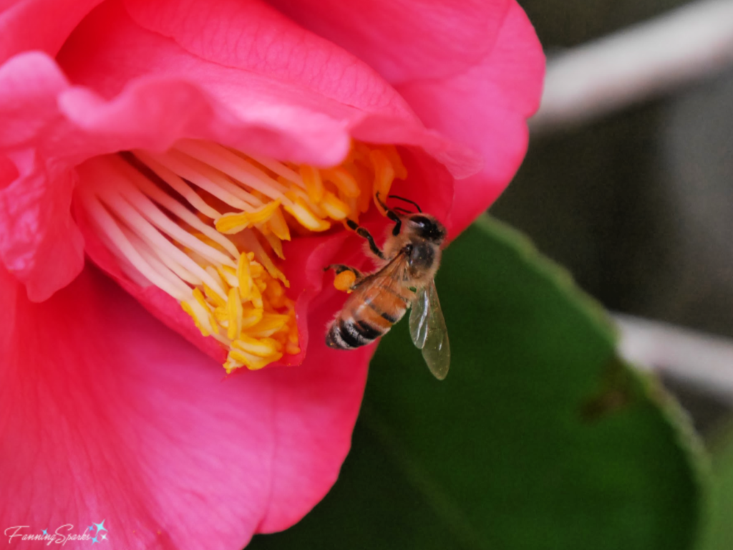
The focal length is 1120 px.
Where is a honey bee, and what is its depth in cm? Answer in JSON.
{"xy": [397, 288], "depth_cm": 8.9}
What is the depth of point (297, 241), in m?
0.08
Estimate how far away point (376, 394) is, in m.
0.10
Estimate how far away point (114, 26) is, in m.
0.07
